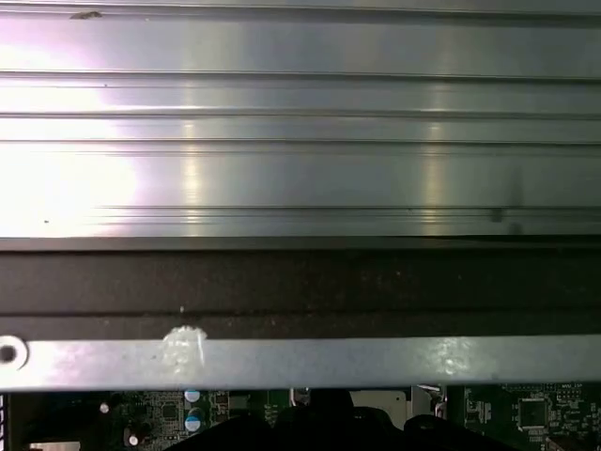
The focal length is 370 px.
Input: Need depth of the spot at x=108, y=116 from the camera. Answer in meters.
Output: Approximately 0.219 meters
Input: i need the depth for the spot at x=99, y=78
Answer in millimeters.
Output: Approximately 218 millimeters
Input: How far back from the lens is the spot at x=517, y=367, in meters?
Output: Approximately 0.051 meters
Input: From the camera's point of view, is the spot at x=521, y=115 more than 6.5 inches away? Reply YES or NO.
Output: YES
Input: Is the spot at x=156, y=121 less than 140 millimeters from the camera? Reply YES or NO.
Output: NO
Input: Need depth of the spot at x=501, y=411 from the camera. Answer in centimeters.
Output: Approximately 20.2 centimeters
